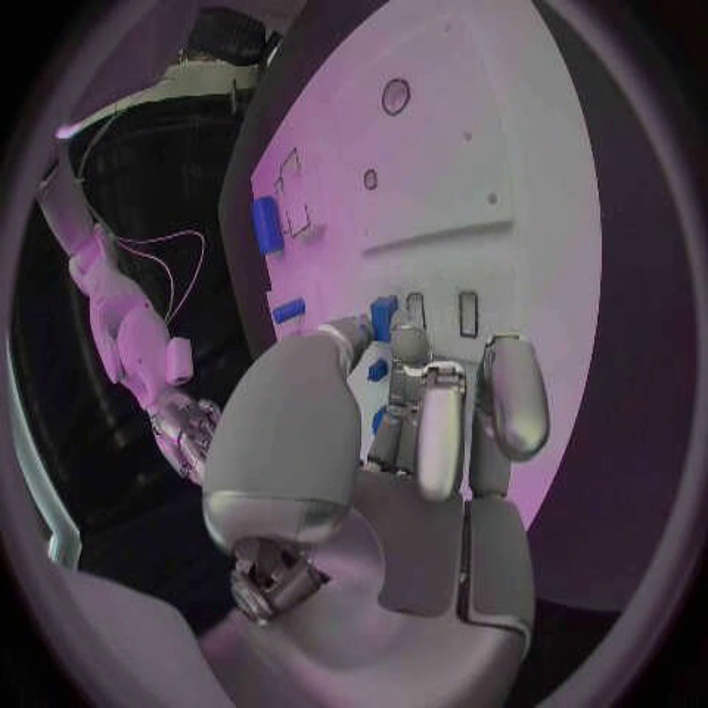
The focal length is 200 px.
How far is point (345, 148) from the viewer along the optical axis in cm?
12.6

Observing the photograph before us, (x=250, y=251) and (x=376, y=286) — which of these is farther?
(x=250, y=251)

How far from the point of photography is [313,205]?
0.164m

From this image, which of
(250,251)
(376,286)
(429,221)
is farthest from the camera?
(250,251)

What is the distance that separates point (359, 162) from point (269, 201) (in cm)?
14.8

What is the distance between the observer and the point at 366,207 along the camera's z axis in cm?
13.5

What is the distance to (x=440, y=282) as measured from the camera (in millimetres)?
116

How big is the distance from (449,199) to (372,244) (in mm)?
63

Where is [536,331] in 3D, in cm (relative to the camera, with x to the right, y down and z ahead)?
(10.3, -1.0, 8.7)

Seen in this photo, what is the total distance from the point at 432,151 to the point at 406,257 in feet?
0.199

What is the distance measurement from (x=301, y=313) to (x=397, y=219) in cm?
14.4

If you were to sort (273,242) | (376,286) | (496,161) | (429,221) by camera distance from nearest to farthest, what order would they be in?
(496,161) < (429,221) < (376,286) < (273,242)

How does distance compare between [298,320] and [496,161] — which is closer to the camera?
[496,161]

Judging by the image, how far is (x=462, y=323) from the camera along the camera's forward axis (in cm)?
11.4

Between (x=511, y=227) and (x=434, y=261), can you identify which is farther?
(x=434, y=261)

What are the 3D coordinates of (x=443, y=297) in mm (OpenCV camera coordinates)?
(55, -29, 118)

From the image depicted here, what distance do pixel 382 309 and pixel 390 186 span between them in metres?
0.068

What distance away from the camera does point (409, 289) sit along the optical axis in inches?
5.27

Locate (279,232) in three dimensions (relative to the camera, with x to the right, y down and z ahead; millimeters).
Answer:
(-99, -125, 229)

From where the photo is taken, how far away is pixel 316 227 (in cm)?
17.6

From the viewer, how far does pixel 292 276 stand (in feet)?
0.805

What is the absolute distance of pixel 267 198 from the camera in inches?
8.30

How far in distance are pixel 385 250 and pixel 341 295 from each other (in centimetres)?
6.3
